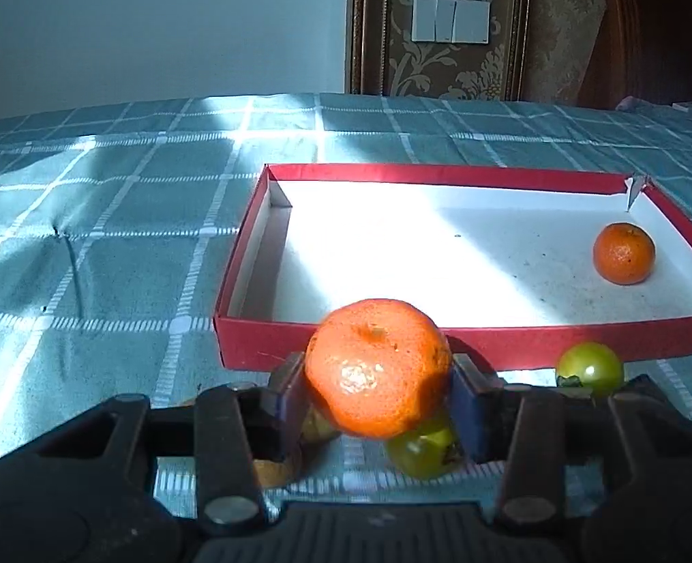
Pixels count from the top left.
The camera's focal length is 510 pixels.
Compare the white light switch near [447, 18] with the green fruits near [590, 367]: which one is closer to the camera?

The nearer one is the green fruits.

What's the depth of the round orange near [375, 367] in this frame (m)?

Estimated at 0.130 m.

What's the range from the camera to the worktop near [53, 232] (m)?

Its depth is about 0.354 m.

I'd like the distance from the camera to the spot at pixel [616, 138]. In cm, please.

Its depth is about 59.3 cm.

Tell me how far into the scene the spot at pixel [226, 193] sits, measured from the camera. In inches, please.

About 16.3 in from the camera.

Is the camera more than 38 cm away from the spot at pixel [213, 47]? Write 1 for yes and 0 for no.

1

